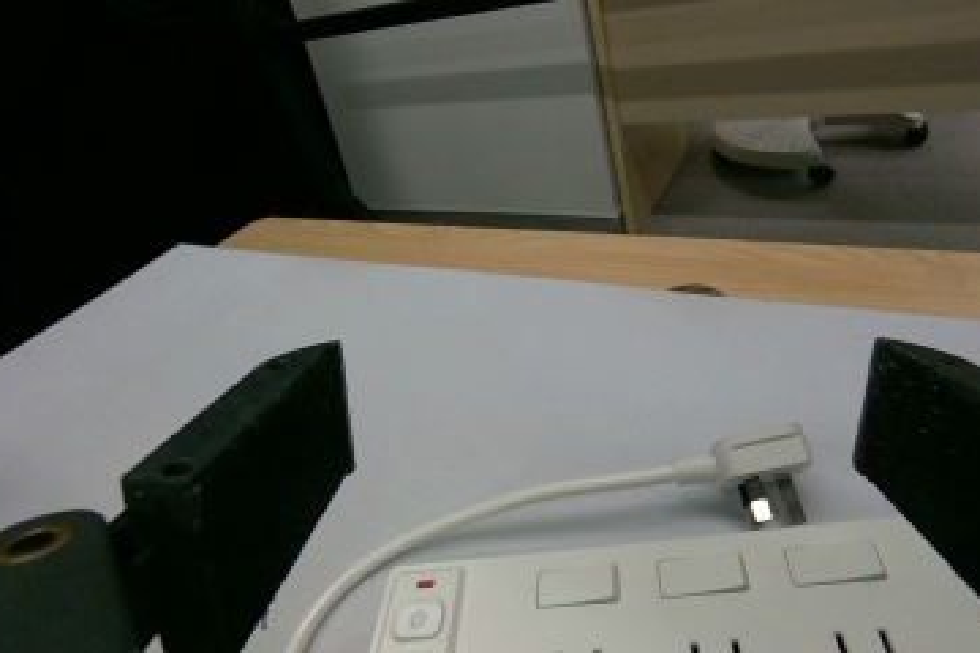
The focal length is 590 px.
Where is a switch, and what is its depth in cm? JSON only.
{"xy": [711, 575], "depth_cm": 20.3}
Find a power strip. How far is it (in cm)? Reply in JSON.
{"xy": [839, 589], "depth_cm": 19.1}
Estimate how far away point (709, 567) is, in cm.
20.5
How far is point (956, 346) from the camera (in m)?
0.292
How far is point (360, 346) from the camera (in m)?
0.406
